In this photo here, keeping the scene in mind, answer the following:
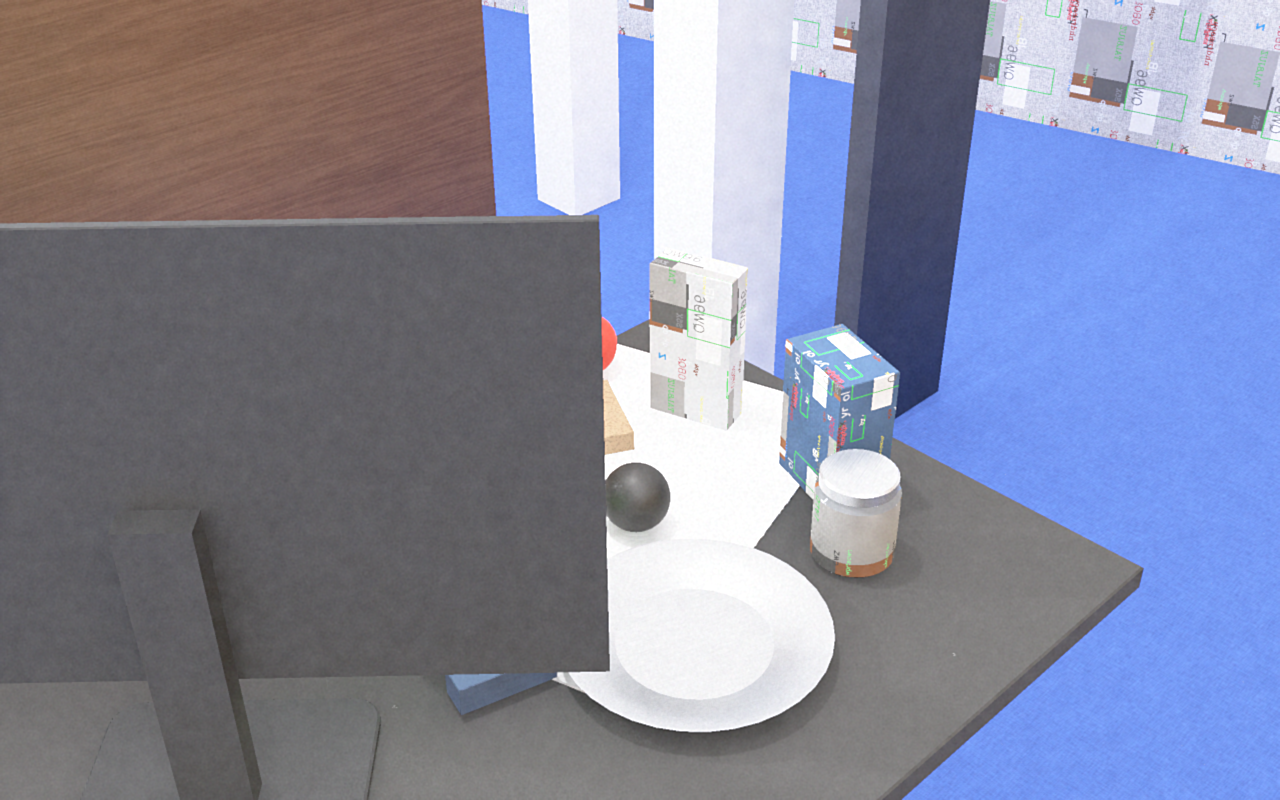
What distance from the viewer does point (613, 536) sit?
4.492 feet

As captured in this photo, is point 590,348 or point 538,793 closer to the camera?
point 590,348

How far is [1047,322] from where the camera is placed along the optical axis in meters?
3.16

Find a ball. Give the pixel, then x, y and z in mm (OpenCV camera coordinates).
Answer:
(637, 496), at (-2, 89, 1332)

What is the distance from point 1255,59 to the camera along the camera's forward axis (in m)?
3.67

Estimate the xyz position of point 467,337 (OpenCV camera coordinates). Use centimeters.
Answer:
(-10.7, -3.9, 89.2)

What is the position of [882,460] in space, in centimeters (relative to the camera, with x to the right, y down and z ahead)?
(22.1, 5.5, 130.9)

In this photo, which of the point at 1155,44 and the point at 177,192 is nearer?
the point at 177,192

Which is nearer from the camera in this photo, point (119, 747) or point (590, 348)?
point (590, 348)

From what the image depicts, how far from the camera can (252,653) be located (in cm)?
103.8

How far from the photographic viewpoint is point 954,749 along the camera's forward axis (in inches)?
46.36

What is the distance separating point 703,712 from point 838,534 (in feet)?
0.73

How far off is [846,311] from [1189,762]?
37.67 inches

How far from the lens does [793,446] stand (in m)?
1.42

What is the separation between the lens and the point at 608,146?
3566mm

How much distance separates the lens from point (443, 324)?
0.89m

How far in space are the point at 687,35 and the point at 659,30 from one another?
0.07 meters

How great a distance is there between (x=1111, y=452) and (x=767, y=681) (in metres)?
1.76
